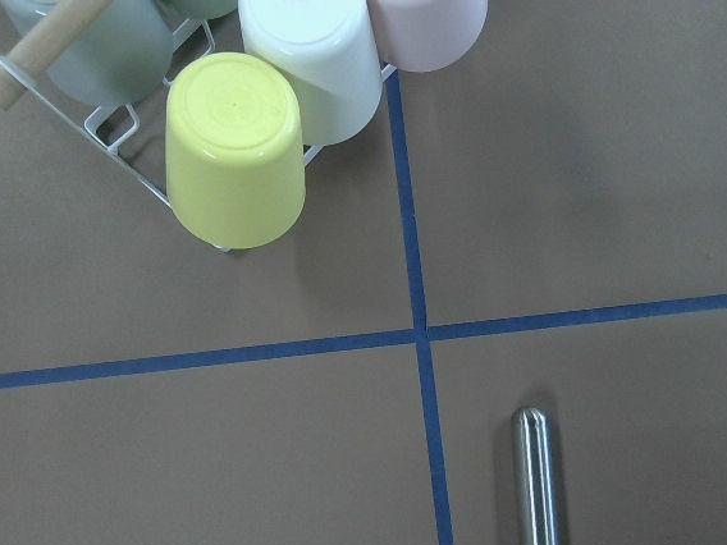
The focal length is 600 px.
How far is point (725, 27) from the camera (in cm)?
43.0
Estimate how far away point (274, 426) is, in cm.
40.1
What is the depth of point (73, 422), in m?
0.400
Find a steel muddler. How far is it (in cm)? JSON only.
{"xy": [536, 513], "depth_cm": 38.2}
